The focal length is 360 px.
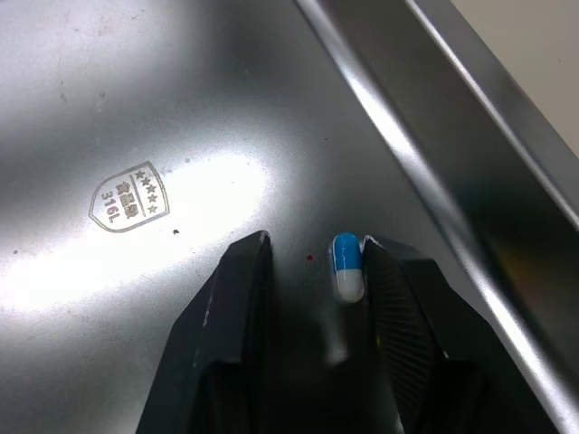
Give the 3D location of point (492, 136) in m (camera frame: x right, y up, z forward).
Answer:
(0.055, 0.023, 0.096)

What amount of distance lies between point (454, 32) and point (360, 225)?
66mm

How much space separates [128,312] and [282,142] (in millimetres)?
71

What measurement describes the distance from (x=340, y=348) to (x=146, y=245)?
0.065 meters

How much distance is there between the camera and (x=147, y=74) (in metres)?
0.126

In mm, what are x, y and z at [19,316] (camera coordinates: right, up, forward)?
(-77, -28, 100)

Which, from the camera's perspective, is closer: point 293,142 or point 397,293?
point 397,293

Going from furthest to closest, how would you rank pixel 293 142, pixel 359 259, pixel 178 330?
1. pixel 293 142
2. pixel 359 259
3. pixel 178 330

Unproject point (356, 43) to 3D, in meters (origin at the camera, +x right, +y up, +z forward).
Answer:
(0.024, 0.062, 0.124)

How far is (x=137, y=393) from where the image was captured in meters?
0.094

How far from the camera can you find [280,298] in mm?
103

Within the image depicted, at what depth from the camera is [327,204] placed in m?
0.113

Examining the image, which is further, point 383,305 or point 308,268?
point 308,268

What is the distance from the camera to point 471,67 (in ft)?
0.328

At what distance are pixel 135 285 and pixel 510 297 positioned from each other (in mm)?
109

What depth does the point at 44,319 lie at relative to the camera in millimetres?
100

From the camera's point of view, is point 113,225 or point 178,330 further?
point 113,225

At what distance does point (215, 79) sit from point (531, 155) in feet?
0.334

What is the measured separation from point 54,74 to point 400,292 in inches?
5.40

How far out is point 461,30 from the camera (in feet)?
0.358

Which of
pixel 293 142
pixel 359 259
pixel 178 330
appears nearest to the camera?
pixel 178 330

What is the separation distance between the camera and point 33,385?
0.094m

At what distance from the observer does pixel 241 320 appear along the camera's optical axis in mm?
65
